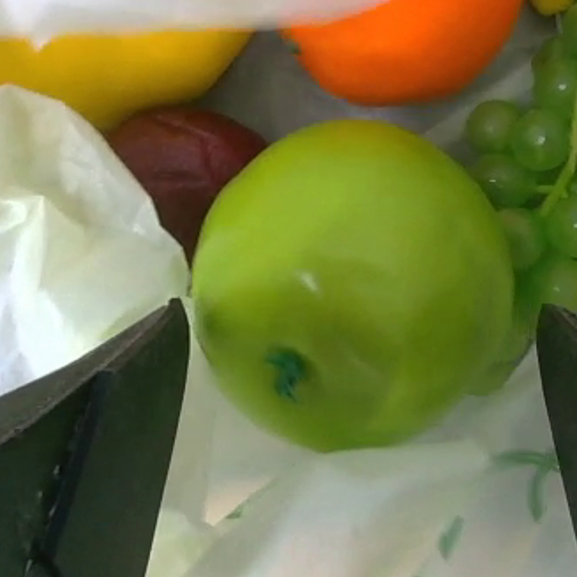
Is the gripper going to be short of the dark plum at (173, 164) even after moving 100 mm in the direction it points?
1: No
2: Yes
1
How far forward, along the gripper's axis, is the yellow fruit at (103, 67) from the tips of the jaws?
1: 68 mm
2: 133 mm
1
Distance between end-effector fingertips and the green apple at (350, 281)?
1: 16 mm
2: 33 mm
1
